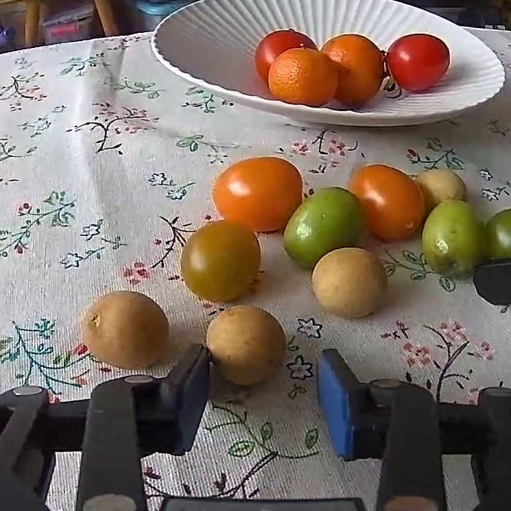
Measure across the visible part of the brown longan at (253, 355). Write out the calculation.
Physical size: about 2.4 cm
Edges: (230, 309), (266, 380)
Apparent size = sqrt((266 - 230)^2 + (380 - 309)^2) = 80 px
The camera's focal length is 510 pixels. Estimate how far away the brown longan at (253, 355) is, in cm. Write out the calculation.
Distance = focal length * physical size / apparent size = 510 * 2.4 / 80 = 15.3 cm
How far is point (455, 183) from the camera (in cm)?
21.4
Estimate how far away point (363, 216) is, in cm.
19.9
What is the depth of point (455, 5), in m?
1.238
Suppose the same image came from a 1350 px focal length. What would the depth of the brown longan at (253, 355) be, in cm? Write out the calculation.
Distance = focal length * physical size / apparent size = 1350 * 2.4 / 80 = 40.5 cm
